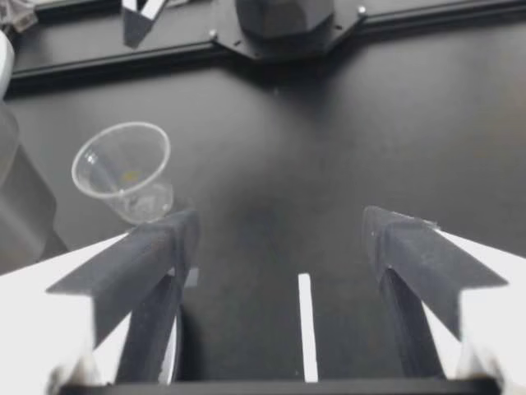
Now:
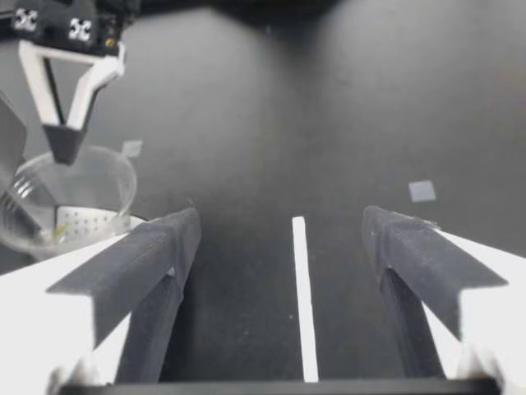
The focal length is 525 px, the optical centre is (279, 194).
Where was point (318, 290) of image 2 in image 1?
[323, 347]
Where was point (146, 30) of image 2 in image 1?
[160, 89]
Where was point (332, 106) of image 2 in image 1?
[336, 166]
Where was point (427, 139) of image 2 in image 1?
[427, 199]
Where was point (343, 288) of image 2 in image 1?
[347, 345]
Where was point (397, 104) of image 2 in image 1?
[398, 165]
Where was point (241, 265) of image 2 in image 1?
[248, 321]
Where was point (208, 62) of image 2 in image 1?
[218, 122]
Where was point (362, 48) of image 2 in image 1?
[365, 111]
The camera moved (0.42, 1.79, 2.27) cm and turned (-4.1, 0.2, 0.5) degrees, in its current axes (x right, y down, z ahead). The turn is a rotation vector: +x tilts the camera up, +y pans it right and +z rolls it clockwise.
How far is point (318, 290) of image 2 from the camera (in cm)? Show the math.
Same point in image 1: (323, 347)
Lens distortion: small
Corrected for the turn = (323, 347) rotated by (4.1, -0.2, -0.5) degrees = (322, 307)
Disparity in y = 307 - 290 = 17 px
Pixels from centre = 307 - 194 = 113 px
Depth = (focal length * move down - pixels from centre * move ahead) / disparity = (525 * 1.79 - 113 * 2.27) / 17 = (939.75 - 256.51) / 17 = 683.24 / 17 = 40.2 cm
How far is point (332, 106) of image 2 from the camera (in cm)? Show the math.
Same point in image 1: (336, 166)
Lens distortion: small
Corrected for the turn = (336, 166) rotated by (4.1, -0.2, -0.5) degrees = (334, 128)
Disparity in y = 128 - 106 = 22 px
Pixels from centre = 128 - 194 = -66 px
Depth = (focal length * move down - pixels from centre * move ahead) / disparity = (525 * 1.79 - (-66) * 2.27) / 22 = (939.75 - (-149.82)) / 22 = 1089.57 / 22 = 49.5 cm
